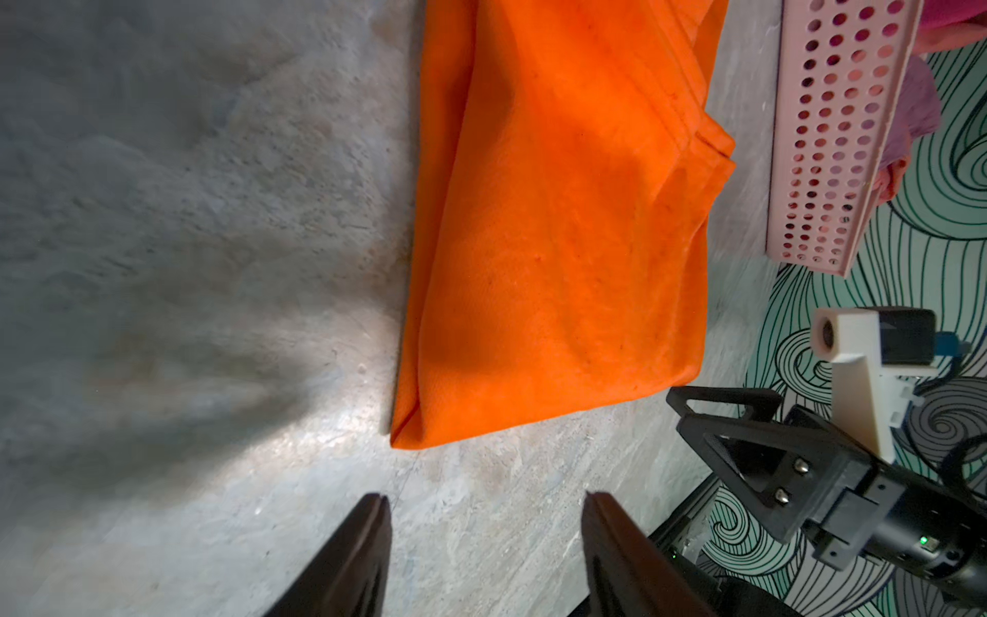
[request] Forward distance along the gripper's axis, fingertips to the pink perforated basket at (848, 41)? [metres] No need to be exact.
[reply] 0.28
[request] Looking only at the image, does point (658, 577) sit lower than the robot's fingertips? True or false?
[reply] true
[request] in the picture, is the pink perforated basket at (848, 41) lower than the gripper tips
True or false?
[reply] false
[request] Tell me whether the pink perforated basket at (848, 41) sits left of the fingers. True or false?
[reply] false
